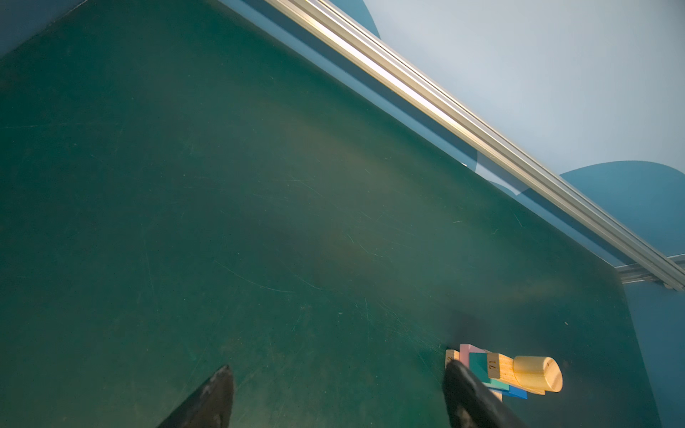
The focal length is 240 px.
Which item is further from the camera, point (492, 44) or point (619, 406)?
point (619, 406)

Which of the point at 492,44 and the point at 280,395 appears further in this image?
the point at 492,44

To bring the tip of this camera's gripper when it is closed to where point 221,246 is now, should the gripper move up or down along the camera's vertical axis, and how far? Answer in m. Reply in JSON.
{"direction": "up", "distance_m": 0.039}

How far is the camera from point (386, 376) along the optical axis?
0.28 m

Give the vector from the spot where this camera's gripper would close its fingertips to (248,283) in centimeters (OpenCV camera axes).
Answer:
(-9.3, -0.3, 15.5)

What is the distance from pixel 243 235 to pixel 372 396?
218 mm

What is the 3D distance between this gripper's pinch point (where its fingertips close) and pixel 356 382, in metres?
0.20

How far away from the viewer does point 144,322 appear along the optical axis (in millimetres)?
205

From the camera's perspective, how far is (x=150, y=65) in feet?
0.92

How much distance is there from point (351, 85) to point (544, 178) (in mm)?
367

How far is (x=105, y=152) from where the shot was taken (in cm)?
23.4

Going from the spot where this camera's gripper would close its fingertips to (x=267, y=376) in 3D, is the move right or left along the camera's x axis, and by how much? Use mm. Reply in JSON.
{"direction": "left", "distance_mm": 67}

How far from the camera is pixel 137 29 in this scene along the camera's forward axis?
0.945 feet

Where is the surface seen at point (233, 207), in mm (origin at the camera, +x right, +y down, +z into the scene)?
(-118, -28, 267)

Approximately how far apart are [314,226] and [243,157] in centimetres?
11.6

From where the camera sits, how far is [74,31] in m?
0.26

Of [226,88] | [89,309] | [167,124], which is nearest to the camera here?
[89,309]

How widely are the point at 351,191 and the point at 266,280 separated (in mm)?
166

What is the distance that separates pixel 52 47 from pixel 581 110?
0.67 m

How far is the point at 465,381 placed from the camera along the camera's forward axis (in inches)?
3.15

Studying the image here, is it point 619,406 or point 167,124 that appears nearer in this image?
point 167,124

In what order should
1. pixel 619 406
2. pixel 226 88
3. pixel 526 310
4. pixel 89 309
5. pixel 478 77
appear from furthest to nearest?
pixel 619 406 → pixel 526 310 → pixel 478 77 → pixel 226 88 → pixel 89 309

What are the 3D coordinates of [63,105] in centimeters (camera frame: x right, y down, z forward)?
(-26.5, -11.7, 23.1)

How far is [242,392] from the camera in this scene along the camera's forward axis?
8.56 inches

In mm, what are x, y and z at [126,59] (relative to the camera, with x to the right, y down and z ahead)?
(-239, -185, 271)

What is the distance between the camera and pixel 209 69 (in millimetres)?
311

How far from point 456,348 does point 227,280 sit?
30.8 cm
